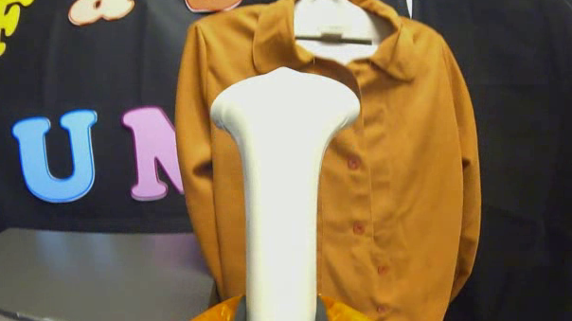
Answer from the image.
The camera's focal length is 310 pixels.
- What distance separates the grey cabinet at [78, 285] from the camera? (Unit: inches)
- 12.9in
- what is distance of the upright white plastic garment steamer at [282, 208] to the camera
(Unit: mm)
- 132mm
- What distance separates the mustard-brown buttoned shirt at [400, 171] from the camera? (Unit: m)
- 0.424m
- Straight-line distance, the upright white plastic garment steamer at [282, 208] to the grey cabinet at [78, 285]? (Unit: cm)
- 39.0cm
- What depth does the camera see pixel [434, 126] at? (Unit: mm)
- 430mm
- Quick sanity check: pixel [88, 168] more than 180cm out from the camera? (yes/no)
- no
